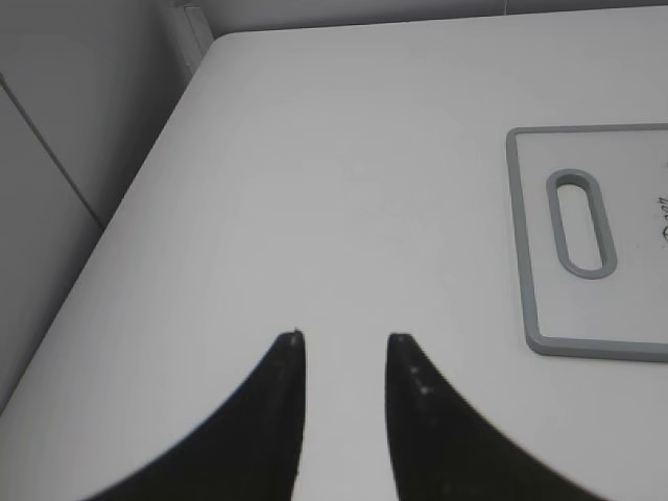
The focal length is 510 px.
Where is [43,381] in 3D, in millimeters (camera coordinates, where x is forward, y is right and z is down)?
(386, -219, 109)

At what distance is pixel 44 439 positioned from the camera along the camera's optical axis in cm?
35.5

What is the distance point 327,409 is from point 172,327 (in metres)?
0.142

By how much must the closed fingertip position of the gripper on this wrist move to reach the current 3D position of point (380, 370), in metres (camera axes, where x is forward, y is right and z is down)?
(0.231, 0.028, 0.060)

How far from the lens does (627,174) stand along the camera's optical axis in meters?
0.423

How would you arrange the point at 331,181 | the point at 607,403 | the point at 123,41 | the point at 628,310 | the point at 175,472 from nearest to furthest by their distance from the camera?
the point at 175,472
the point at 607,403
the point at 628,310
the point at 331,181
the point at 123,41

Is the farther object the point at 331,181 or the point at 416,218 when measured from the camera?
the point at 331,181

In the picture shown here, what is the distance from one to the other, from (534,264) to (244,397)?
0.336 metres

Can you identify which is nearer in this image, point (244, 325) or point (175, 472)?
point (175, 472)

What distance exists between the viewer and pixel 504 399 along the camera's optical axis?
32.6 cm

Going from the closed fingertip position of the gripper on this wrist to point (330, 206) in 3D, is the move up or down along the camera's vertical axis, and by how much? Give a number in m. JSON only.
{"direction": "up", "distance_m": 0.058}

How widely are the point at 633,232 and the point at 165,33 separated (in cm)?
58.0

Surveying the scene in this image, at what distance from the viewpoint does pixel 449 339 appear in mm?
358

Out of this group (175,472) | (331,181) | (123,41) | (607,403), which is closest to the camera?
(175,472)

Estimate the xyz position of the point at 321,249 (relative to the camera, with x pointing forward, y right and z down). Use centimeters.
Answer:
(42.7, -1.2, 1.3)

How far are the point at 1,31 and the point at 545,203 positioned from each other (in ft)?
1.453

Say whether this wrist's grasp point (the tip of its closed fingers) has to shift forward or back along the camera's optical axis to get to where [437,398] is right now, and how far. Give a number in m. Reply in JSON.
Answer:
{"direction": "back", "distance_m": 0.033}

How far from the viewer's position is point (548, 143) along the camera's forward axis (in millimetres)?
460

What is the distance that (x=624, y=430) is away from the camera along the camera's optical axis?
1.000ft

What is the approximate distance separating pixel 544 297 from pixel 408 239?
4.41 inches

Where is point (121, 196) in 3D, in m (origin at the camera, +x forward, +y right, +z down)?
(0.539, -0.225, -0.040)

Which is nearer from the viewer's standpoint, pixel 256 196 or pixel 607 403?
pixel 607 403

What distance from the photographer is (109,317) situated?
0.415 meters

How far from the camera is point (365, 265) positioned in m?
0.410

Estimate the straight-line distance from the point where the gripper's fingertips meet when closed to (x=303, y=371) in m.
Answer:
0.017

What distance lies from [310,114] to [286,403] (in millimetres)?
485

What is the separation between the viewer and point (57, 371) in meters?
0.389
